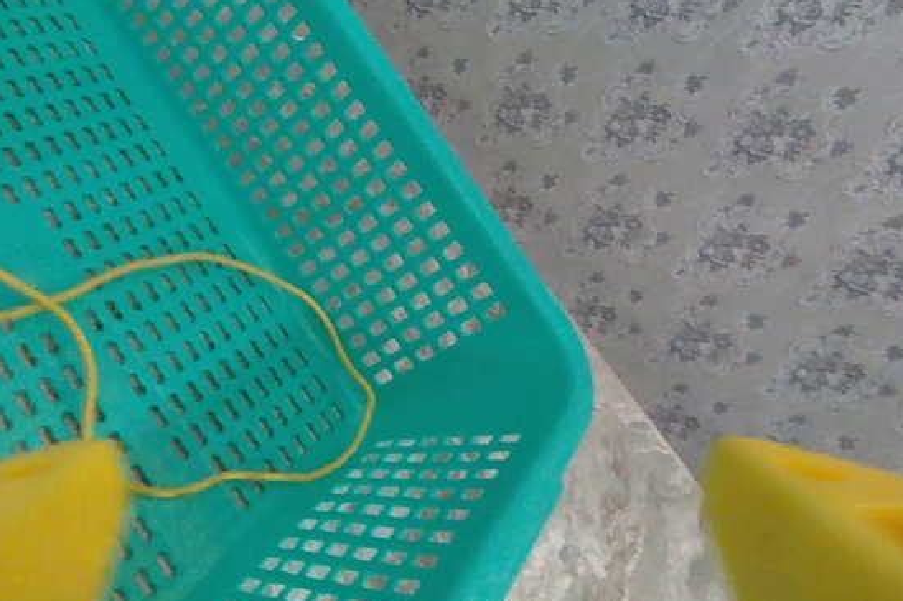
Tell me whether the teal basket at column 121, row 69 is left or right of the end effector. Left
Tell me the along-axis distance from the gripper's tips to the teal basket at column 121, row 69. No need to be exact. 0.25 metres
